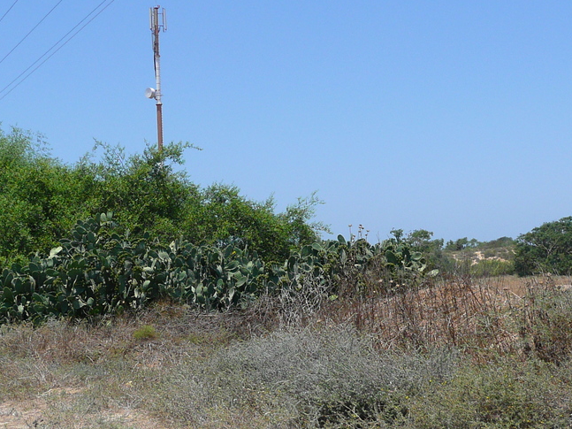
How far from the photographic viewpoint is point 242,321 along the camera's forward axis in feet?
44.1

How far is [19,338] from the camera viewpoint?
1410cm

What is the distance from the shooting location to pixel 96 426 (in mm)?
8568

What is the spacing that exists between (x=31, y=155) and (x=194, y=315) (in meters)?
17.9

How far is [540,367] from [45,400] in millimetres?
6786

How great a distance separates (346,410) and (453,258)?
4278 millimetres

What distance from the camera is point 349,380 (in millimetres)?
7699

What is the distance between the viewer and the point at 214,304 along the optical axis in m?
14.7

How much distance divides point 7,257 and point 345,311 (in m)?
11.1

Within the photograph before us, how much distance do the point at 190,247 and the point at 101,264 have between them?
1.93 m

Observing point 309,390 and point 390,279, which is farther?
point 390,279

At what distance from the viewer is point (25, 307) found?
16069 millimetres

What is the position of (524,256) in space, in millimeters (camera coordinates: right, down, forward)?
(3652, 641, 11591)

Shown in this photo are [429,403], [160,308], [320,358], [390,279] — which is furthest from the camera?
[160,308]

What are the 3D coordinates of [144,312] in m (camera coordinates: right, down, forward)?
(-2.93, 2.03, 15.35)

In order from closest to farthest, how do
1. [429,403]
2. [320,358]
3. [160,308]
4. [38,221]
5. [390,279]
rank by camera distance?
[429,403] → [320,358] → [390,279] → [160,308] → [38,221]

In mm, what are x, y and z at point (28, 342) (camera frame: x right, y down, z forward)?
(-4836, 2411, 13887)

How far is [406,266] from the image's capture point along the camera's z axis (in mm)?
14145

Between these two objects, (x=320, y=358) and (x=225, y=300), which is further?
(x=225, y=300)

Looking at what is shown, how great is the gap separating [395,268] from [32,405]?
21.8ft

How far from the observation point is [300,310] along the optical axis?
12.0 meters

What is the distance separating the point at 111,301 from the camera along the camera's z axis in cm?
1590
